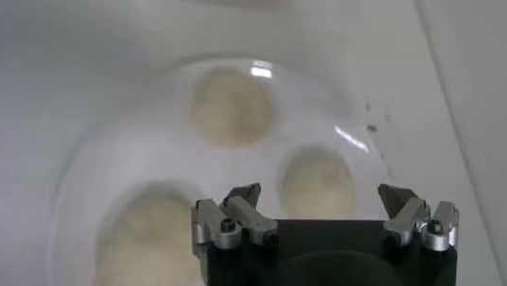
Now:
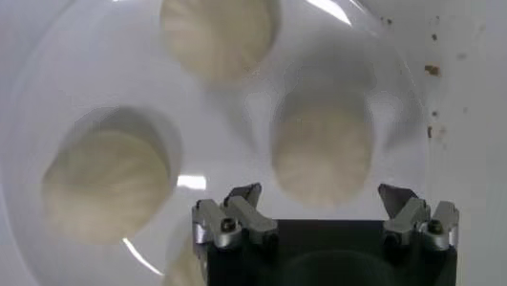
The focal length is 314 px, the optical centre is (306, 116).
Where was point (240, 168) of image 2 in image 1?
[251, 180]
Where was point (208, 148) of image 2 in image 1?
[225, 166]
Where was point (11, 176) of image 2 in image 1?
[59, 204]
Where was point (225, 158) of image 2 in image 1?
[239, 172]
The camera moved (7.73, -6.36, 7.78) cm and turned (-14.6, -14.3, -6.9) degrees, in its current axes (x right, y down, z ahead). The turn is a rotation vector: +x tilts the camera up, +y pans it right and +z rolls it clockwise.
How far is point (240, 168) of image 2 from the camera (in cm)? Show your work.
Match in image 1: (251, 180)
Lens distortion: small
With the camera's turn undone = (251, 180) rotated by (14.6, 14.3, 6.9) degrees = (328, 96)
Parallax in x = 328 - 240 = 88 px
Pixels from centre = 328 - 306 = 22 px
Depth = (focal length * move right - pixels from centre * move ahead) / parallax = (314 * 7.73 - 22 * 7.78) / 88 = (2427.22 - 171.16) / 88 = 2256.06 / 88 = 25.6 cm
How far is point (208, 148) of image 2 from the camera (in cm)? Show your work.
Match in image 1: (225, 166)
Lens distortion: small
With the camera's turn undone = (225, 166) rotated by (14.6, 14.3, 6.9) degrees = (305, 80)
Parallax in x = 305 - 208 = 97 px
Pixels from centre = 305 - 306 = -1 px
Depth = (focal length * move right - pixels from centre * move ahead) / parallax = (314 * 7.73 - (-1) * 7.78) / 97 = (2427.22 - (-7.78)) / 97 = 2435 / 97 = 25.1 cm
